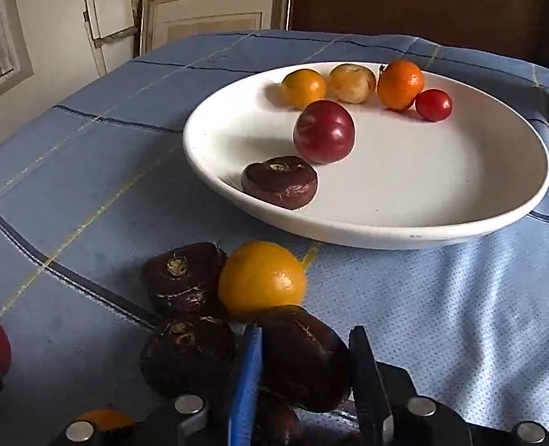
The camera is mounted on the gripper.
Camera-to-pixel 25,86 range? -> 100.8 centimetres.
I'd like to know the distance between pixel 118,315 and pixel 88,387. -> 4.3 centimetres.
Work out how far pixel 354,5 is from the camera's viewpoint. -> 100.4 centimetres.
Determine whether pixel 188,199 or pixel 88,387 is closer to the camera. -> Pixel 88,387.
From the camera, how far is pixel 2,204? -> 27.6 centimetres.
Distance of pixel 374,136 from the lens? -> 27.6 centimetres.
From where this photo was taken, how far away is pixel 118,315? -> 17.6 centimetres.
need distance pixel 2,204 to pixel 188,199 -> 20.0 centimetres.
